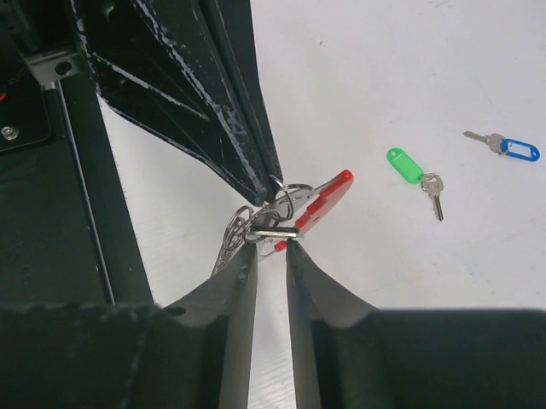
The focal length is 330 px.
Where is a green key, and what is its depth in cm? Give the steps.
Location: (401, 161)
Endpoints: (389, 150), (420, 180)
Size in the image = sqrt((420 - 389)^2 + (180 - 150)^2) = 43 px
True size ≈ 4.8 cm
Distance from the camera = focal length * true size / size in the image = 330 * 4.8 / 43 = 36.8 cm
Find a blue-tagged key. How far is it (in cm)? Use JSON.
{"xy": [513, 148], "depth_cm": 38.9}
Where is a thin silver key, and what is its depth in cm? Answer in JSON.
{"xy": [431, 185], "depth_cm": 36.2}
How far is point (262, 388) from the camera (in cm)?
28.4
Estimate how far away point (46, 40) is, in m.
0.117
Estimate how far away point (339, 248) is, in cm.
33.1
